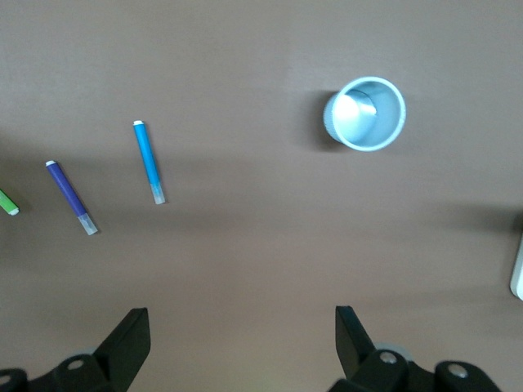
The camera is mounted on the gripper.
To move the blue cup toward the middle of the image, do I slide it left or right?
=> left
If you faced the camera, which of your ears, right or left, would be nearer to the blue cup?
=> left
